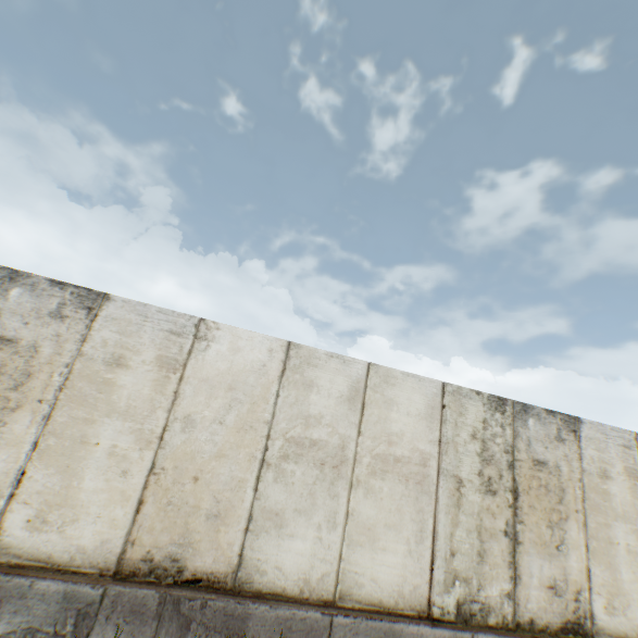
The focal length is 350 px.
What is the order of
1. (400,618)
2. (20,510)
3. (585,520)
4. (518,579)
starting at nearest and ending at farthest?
1. (20,510)
2. (400,618)
3. (518,579)
4. (585,520)

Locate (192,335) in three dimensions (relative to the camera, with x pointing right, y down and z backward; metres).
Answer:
(-1.65, 0.23, -4.57)

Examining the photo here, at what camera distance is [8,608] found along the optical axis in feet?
10.9

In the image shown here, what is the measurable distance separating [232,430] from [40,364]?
2.32m

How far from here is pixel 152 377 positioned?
4291 millimetres

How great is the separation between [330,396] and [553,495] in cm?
369

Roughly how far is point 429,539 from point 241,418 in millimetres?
2906

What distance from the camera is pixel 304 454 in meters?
4.44

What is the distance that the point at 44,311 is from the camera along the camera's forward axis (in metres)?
4.23

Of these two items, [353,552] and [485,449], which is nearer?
[353,552]

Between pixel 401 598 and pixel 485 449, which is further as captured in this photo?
pixel 485 449

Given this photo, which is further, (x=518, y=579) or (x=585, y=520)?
(x=585, y=520)

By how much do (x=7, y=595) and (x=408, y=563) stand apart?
4.25 metres

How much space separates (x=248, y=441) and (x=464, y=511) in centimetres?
310

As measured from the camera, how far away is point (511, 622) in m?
4.41

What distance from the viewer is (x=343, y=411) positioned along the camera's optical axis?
4740 millimetres

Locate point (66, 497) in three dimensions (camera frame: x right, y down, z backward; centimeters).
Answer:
(-269, 191, -372)

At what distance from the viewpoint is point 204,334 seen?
4609mm

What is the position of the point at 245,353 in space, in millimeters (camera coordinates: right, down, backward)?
(-987, 480, -4656)

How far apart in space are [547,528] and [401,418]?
2633 mm

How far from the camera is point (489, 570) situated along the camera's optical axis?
455 centimetres

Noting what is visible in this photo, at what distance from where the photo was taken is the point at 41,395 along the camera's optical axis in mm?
3958

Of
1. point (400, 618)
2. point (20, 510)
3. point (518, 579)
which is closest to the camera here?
point (20, 510)
